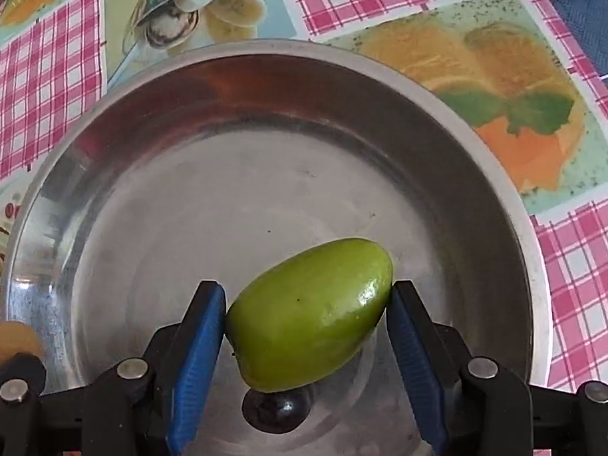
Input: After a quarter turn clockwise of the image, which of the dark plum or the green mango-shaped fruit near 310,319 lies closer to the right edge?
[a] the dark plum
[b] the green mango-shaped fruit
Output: b
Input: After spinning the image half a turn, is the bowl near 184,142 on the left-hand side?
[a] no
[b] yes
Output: a
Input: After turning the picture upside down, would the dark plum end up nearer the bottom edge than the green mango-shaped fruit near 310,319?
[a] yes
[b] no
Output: b
